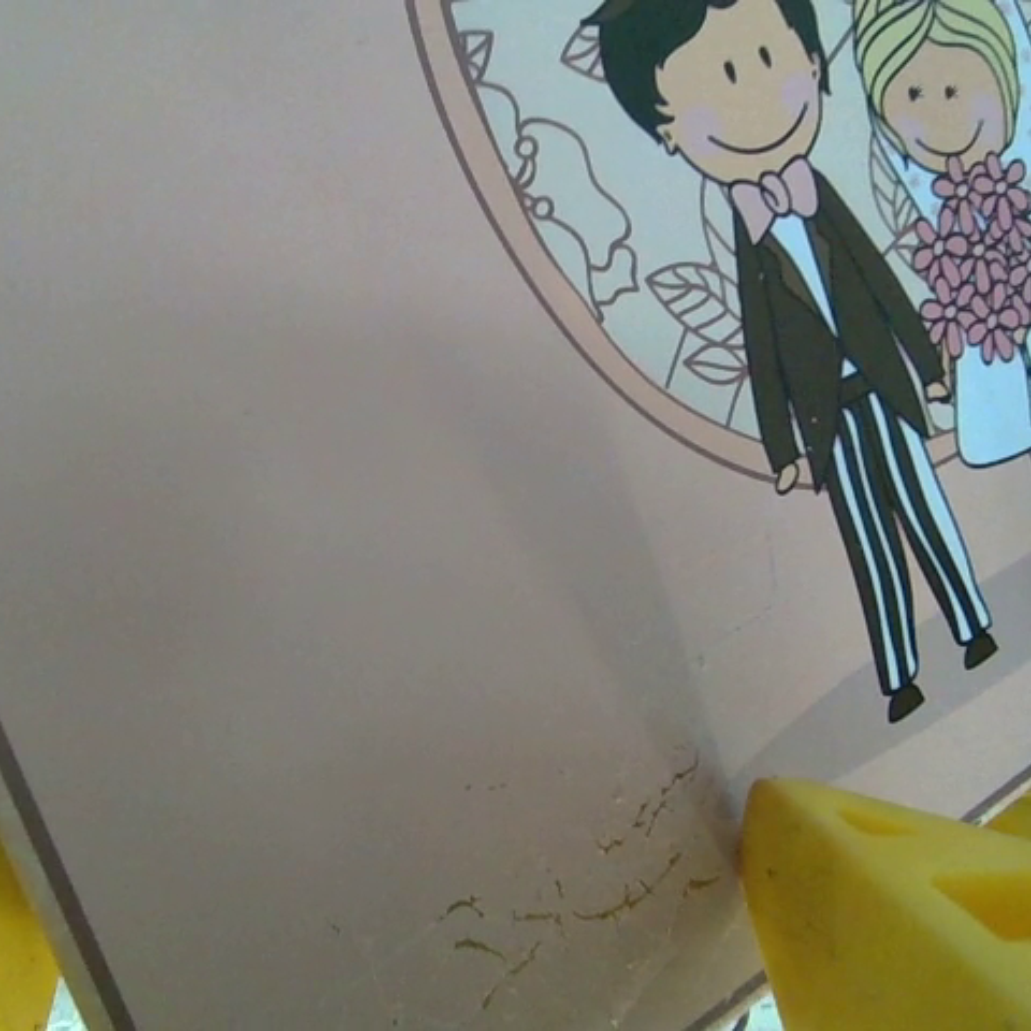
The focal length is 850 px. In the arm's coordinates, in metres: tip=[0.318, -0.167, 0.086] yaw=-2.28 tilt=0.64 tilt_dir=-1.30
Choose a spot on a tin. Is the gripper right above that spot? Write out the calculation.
Tin: pixel (342, 538)
Where the gripper would land: (404, 834)
Error right in the image: about -0.012 m
Error up in the image: about 0.032 m
Image right, in the arm's axes = (cos(yaw), sin(yaw)) = (cos(-2.28), sin(-2.28)) = (-0.651, -0.759)
Image up, in the arm's axes = (-sin(yaw), cos(yaw)) = (0.759, -0.651)
Move = error right * image right + error up * image up = -0.012 * (-0.651, -0.759) + 0.032 * (0.759, -0.651) = (0.032, -0.012) m
New position = tip + move = (0.318, -0.167) + (0.032, -0.012) = (0.350, -0.179) m
Length of the move = sqrt(0.032^2 + (-0.012)^2) = 0.034 m
Lined up (within 0.02 m)? 0.034 >= 0.02, so no
